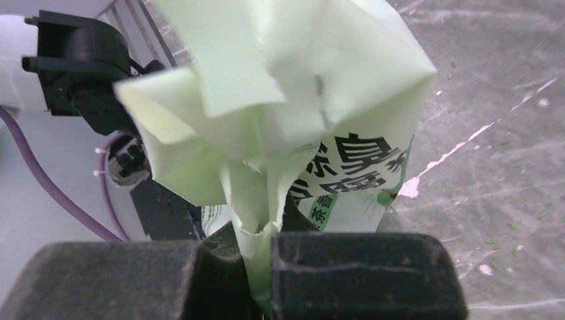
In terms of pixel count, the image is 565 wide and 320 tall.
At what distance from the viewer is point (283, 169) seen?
0.084 meters

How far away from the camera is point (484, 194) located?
0.228 meters

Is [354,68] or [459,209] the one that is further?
[459,209]

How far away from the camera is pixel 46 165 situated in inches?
17.20

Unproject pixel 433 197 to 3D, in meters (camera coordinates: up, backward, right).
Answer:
(-0.033, -0.240, 0.122)

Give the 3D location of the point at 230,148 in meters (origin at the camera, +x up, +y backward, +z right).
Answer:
(0.003, -0.073, -0.015)

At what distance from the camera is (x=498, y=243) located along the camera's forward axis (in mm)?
216

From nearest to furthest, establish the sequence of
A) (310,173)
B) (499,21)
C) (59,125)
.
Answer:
(310,173)
(499,21)
(59,125)

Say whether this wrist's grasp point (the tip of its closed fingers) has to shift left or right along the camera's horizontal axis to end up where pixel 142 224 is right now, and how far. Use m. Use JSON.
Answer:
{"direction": "left", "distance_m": 0.165}

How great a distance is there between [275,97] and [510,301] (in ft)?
0.796

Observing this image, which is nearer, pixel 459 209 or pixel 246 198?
pixel 246 198

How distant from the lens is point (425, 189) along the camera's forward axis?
0.244 m

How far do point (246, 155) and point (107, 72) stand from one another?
23.3cm

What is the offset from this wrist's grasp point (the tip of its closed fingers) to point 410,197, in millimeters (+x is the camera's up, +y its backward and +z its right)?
(-14, -97, 111)

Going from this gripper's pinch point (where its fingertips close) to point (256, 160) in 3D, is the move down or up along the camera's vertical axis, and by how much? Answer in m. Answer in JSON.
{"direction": "up", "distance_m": 0.018}

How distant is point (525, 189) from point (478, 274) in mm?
74

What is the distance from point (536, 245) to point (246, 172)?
235mm

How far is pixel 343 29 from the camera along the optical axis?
6.9 cm

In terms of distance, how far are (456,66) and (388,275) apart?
0.289 m

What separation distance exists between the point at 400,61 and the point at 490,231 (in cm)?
21.2

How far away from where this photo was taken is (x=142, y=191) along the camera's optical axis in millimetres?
350

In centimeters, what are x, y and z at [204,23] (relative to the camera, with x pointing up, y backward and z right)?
(2.9, -6.2, -1.8)

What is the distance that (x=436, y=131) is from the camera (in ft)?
0.834

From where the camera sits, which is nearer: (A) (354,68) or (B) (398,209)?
(A) (354,68)

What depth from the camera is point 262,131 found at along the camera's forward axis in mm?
70

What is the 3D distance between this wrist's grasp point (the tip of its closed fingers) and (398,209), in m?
0.143

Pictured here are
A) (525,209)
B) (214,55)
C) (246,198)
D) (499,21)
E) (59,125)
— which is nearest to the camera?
(214,55)
